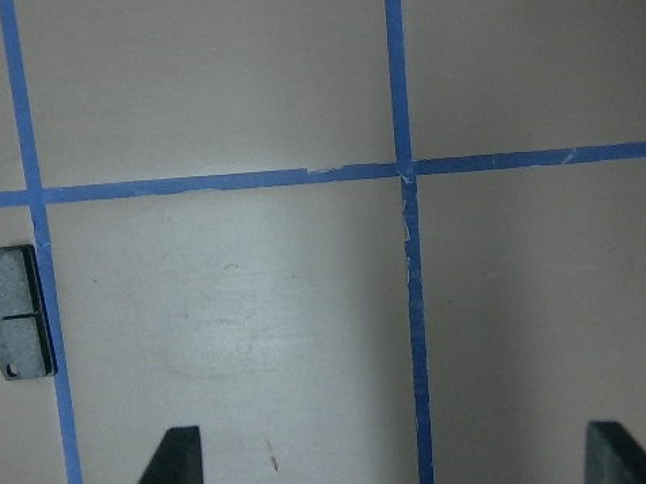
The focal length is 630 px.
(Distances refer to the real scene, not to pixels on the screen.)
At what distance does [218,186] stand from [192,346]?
109 mm

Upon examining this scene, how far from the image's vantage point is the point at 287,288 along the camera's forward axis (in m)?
0.42

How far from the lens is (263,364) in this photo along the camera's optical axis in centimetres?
42.7

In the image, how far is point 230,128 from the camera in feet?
1.31

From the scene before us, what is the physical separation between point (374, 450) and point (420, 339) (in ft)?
0.28

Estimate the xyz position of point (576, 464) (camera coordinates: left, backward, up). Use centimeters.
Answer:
(-17.3, -43.1, -15.1)

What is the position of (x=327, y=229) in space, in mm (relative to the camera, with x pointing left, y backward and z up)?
(-3, -408, 8)

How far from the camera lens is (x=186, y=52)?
0.39 m

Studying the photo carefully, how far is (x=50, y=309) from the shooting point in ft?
1.39

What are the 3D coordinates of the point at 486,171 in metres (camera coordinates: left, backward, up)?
(-0.105, -0.398, 0.045)

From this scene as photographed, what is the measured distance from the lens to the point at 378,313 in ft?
1.37

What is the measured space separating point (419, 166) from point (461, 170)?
27mm

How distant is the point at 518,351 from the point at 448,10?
0.23 m

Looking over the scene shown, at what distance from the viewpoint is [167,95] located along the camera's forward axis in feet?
1.30

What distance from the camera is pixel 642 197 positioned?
39.6 cm

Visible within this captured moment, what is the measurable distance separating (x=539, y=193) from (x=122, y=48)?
0.28 meters

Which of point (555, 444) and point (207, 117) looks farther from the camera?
point (555, 444)

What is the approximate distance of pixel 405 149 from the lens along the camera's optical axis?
1.303ft

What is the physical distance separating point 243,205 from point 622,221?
0.24m

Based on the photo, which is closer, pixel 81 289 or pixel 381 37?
pixel 381 37
